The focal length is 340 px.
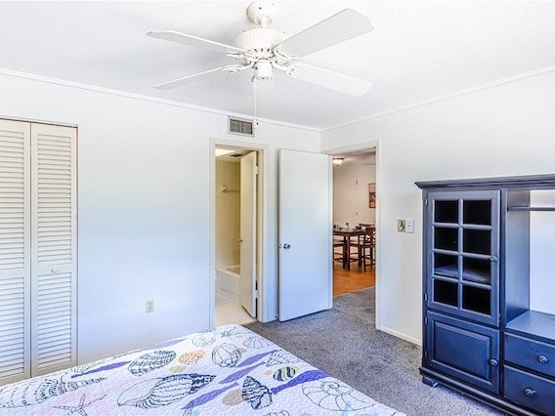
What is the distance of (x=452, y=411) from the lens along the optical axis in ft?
7.18

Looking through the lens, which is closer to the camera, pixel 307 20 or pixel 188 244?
pixel 307 20

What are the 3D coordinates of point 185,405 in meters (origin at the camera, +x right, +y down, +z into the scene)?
(-0.36, 0.78, 1.31)

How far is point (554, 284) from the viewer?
2316 mm

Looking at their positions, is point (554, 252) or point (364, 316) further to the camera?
point (364, 316)

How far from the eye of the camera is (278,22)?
1.77m

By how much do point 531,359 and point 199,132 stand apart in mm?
3114

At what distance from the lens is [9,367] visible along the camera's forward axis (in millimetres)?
2467

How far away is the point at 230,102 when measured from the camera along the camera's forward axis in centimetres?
314

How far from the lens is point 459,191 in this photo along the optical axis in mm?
2326

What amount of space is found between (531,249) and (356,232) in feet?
13.7

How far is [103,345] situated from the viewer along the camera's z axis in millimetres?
2813

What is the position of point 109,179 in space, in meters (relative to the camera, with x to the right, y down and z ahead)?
(-1.42, -0.24, 2.83)

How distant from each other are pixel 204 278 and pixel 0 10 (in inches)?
97.8

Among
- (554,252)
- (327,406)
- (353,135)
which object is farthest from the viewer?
(353,135)

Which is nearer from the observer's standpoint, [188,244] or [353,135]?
[188,244]

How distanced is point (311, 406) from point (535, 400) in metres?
1.60

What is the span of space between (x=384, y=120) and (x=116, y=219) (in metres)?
2.74

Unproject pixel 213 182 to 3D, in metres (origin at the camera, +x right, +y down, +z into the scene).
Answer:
(-0.65, -0.26, 3.39)

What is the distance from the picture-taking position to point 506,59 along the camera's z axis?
2.22m

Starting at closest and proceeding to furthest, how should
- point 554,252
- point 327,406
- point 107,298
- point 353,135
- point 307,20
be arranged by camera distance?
point 327,406, point 307,20, point 554,252, point 107,298, point 353,135

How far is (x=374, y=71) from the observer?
2422 millimetres

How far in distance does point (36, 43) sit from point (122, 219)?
1404 mm
